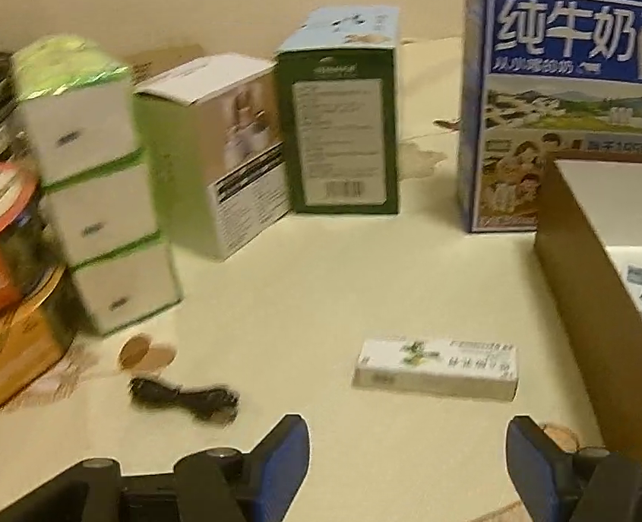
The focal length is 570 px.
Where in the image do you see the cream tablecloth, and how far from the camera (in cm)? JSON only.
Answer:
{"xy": [348, 293], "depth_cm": 55.3}

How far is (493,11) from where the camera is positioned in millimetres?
478

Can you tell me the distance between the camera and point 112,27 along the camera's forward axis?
1.094 metres

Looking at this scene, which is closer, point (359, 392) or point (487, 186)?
point (359, 392)

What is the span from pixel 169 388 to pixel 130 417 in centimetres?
4.5

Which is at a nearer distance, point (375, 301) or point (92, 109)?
point (92, 109)

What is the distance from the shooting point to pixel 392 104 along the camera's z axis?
0.589 m

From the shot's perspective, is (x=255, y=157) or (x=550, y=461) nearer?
(x=550, y=461)

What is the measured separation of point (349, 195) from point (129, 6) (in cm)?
77.2

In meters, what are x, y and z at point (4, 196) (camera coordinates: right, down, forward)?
(-0.270, -0.056, 0.426)

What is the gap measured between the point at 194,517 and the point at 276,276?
511 mm

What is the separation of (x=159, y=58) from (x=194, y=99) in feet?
2.415

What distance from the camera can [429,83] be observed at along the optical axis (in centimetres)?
103.9

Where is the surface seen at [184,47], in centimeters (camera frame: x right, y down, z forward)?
(-31.2, -46.7, 116.7)

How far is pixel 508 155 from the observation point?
56.1 cm

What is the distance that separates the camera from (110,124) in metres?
0.441

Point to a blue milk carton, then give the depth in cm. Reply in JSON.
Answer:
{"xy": [568, 103], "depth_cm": 52.2}

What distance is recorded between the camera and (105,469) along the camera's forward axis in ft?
0.302

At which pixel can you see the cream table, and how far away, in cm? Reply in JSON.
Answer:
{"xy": [424, 278], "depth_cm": 56.4}

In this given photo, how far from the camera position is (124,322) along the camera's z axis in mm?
539
